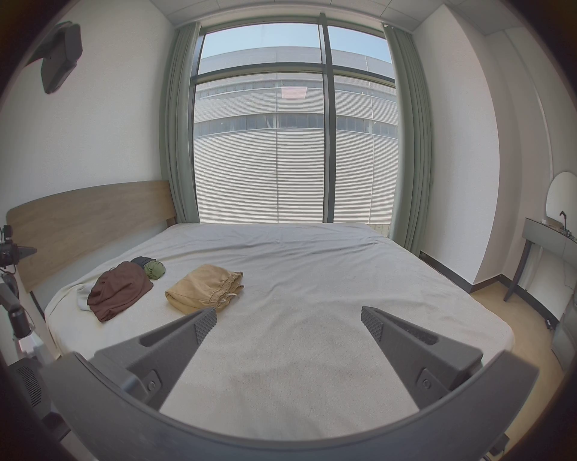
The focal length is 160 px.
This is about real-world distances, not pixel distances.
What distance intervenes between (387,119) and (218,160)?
180.5 centimetres

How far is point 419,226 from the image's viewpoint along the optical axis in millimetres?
1339

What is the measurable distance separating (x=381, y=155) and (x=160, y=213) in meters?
2.24

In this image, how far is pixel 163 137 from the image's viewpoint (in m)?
1.17

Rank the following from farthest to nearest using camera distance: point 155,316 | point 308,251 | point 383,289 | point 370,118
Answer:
point 370,118 → point 308,251 → point 383,289 → point 155,316

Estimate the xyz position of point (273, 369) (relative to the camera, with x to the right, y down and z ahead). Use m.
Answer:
(-0.031, 0.309, 0.278)

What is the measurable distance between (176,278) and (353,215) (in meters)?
1.53

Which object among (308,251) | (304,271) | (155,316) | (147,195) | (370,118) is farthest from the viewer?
(370,118)

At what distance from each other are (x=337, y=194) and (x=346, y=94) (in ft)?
3.42

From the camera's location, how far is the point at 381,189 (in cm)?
143.4

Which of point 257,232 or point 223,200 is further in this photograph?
point 223,200

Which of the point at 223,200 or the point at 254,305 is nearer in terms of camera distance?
the point at 254,305

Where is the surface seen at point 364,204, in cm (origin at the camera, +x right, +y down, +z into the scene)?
(78.3, -26.9, 148.7)

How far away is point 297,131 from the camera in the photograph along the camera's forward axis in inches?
53.98

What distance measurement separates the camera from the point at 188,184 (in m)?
1.35

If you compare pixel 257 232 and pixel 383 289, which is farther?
pixel 257 232

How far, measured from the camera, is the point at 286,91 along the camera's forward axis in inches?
48.70

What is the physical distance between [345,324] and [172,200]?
1.80m

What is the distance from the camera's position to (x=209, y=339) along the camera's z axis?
1.122 ft

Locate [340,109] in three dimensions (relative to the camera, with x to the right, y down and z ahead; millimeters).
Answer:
(514, -1178, 1233)

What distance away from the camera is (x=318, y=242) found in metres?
1.00

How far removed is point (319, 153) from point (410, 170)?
3.032ft

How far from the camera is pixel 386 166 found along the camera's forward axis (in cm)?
136.3
